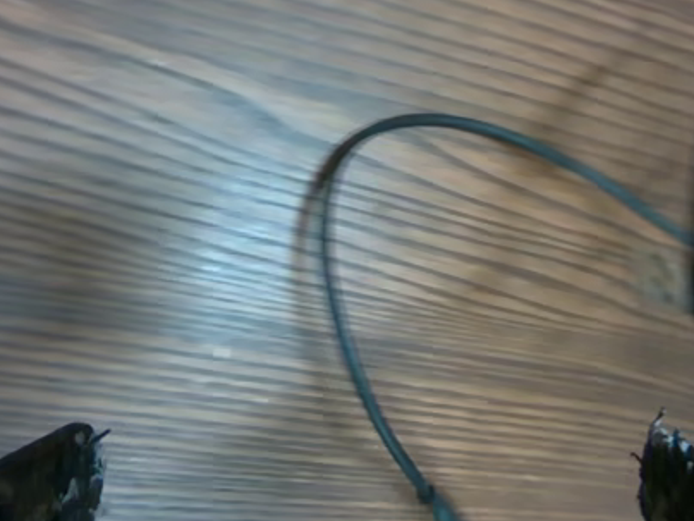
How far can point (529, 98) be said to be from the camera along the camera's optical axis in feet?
0.70

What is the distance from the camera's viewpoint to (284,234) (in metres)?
0.18

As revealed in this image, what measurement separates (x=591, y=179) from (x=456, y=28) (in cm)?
8.3

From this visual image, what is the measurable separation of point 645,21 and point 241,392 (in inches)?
8.98

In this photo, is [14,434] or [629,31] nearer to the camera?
[14,434]

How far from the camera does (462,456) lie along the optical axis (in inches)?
7.90

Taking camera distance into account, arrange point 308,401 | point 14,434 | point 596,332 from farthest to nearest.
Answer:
1. point 596,332
2. point 308,401
3. point 14,434

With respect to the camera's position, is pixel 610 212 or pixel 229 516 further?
pixel 610 212

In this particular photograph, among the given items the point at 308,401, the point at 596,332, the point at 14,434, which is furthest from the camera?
the point at 596,332

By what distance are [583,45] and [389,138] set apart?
100mm

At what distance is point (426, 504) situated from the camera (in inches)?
7.68

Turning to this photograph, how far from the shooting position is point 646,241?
0.771 feet

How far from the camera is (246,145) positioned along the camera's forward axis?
0.576 feet

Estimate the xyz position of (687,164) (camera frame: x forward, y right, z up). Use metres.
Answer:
(0.245, 0.156, 0.044)

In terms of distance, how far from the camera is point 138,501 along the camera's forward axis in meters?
0.16

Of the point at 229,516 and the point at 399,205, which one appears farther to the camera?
the point at 399,205

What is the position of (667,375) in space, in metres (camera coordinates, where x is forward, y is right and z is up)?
(0.238, 0.142, -0.051)

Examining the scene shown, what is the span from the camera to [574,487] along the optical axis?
21.9 centimetres

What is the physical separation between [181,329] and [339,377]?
5.3 centimetres

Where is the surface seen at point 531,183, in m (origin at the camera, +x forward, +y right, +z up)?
(0.214, 0.072, 0.030)

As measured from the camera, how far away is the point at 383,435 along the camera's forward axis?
18.9 centimetres

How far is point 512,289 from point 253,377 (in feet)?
0.33

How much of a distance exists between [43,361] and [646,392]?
22.8cm
